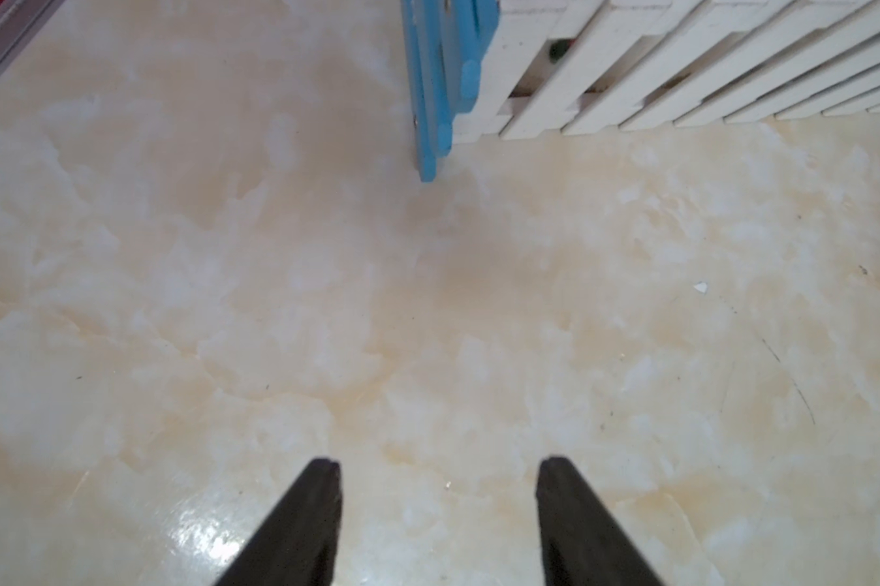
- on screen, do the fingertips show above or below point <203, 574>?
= above
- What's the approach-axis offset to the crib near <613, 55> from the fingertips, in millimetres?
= 95
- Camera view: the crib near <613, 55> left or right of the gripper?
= right
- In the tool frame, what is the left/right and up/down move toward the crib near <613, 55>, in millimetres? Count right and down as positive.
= 60, -72
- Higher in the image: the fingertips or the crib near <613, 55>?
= the crib near <613, 55>
